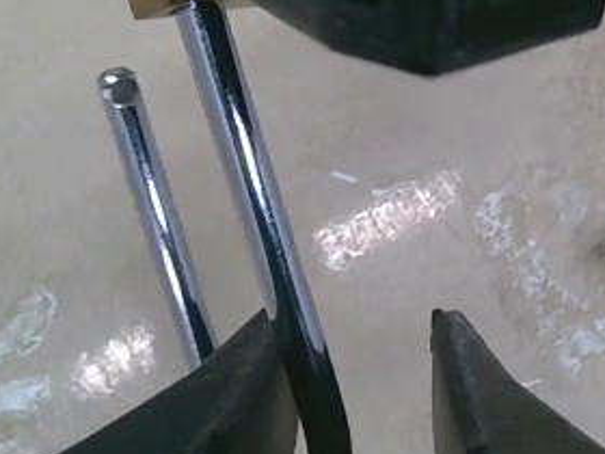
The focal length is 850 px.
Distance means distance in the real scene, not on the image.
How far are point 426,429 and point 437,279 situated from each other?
5.2cm

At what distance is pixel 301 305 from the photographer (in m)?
0.13

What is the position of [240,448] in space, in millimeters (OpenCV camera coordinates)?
(-6, 24, 94)

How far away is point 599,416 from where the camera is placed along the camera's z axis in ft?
0.98

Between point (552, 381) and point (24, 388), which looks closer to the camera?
point (24, 388)

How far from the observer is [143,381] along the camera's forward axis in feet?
0.91

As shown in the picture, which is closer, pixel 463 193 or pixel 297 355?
pixel 297 355

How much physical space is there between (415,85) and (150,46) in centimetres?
9.8

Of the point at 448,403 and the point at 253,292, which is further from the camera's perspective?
the point at 253,292

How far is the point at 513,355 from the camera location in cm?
29.8

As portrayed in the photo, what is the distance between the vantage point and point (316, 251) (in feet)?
0.97

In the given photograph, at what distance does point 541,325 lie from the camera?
0.30 metres

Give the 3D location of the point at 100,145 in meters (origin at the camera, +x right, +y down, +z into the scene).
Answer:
(-0.067, -0.028, 0.294)

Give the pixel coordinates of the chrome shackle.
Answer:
[258,215]

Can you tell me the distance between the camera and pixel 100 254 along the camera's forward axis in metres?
0.28

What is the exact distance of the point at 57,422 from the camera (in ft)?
0.89

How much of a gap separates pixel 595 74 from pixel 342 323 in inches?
5.78

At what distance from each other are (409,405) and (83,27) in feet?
0.57
